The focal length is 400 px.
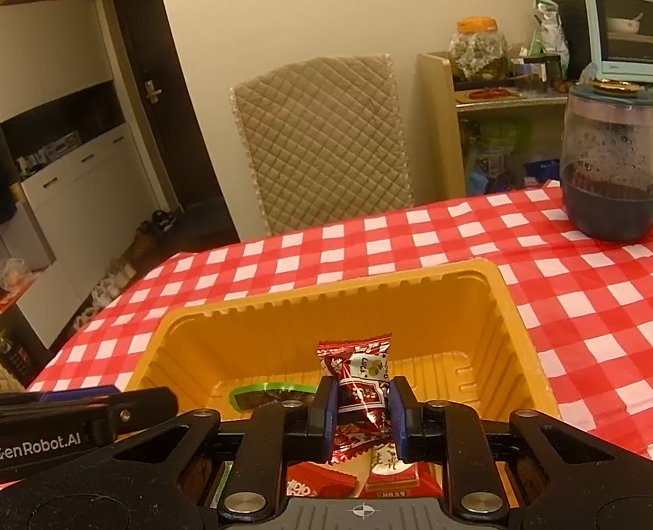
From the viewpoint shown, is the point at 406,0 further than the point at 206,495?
Yes

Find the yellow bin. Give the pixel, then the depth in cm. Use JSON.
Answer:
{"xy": [517, 342], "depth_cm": 21.2}

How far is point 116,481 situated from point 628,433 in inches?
11.05

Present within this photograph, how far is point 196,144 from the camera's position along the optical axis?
2.982m

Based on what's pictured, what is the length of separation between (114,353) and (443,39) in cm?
120.7

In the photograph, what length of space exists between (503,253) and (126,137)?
3.073m

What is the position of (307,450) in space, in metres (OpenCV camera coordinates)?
(-0.005, 0.043, 0.087)

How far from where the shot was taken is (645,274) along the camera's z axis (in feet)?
1.008

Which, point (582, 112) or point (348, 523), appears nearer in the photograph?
point (348, 523)

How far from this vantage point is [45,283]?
1861 mm

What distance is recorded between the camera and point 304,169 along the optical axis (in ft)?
3.610

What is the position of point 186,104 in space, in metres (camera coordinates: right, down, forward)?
(-1.097, -1.244, 2.816)

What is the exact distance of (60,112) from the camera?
219.1 centimetres

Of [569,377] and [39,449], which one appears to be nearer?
[39,449]

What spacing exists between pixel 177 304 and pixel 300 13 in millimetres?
1037

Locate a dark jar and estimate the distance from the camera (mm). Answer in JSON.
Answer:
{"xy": [615, 165], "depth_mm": 321}

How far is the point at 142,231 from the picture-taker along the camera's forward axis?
2.781 m

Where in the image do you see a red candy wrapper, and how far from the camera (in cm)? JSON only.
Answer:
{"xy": [360, 391], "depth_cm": 13.5}

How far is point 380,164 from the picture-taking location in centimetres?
108.2

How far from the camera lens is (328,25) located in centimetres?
110.1
